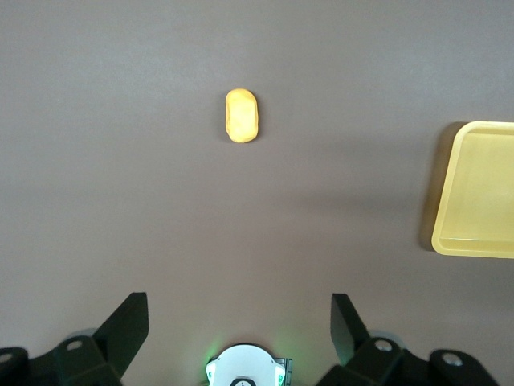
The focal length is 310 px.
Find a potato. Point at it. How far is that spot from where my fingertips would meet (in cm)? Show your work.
Where the fingertips would meet: pixel (239, 314), depth: about 16.4 cm
Potato: pixel (242, 117), depth: about 52.2 cm
Ahead = object depth - fingertip depth = 52.2 - 16.4 = 35.8 cm
Right of the fingertips: about -1.9 cm
Down from the fingertips: about -19.5 cm
Distance = sqrt(ahead^2 + right^2 + down^2) = sqrt(35.8^2 + (-1.9)^2 + (-19.5)^2) = 40.8 cm
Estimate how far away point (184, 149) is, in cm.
59.5
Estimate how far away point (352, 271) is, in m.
0.66
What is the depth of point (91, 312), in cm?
71.4
